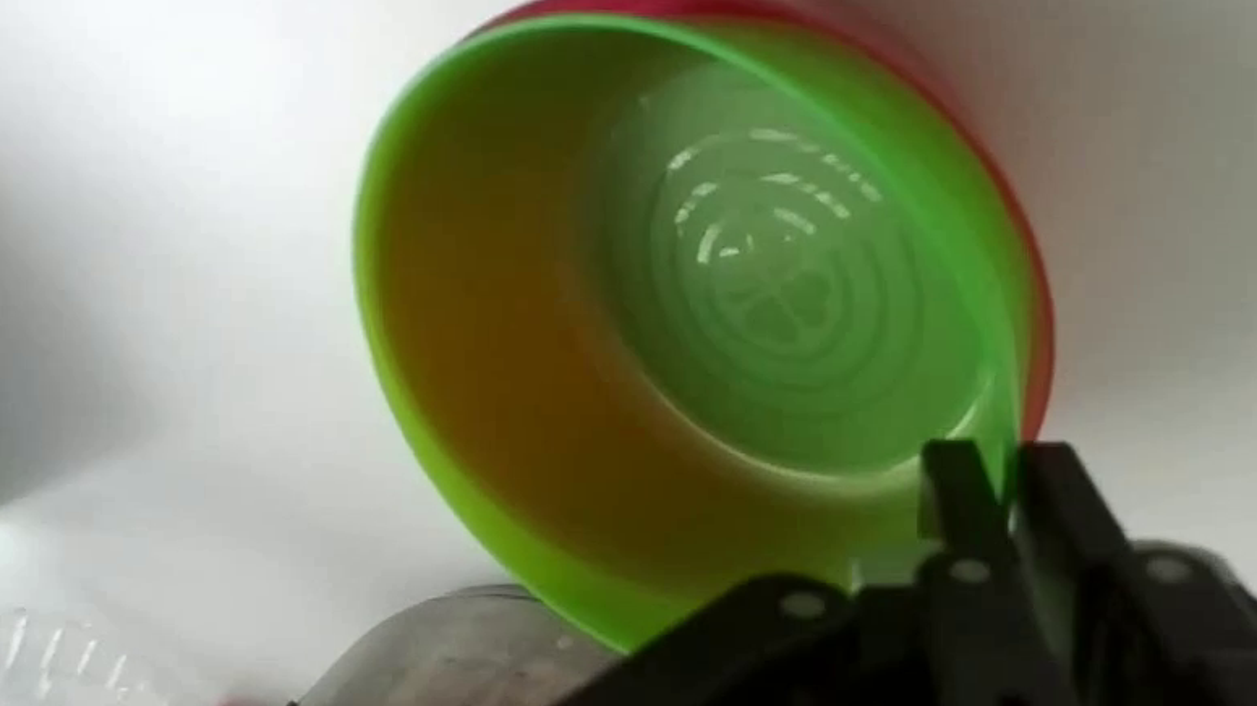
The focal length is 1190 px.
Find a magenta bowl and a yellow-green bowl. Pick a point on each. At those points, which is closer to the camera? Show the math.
Magenta bowl: at (720, 0), depth ~ 17.6 cm
Yellow-green bowl: at (694, 323), depth ~ 24.1 cm
Depths: 17.6 < 24.1
Answer: magenta bowl
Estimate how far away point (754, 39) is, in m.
0.17
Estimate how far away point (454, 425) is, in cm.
22.6
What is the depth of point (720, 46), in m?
0.16
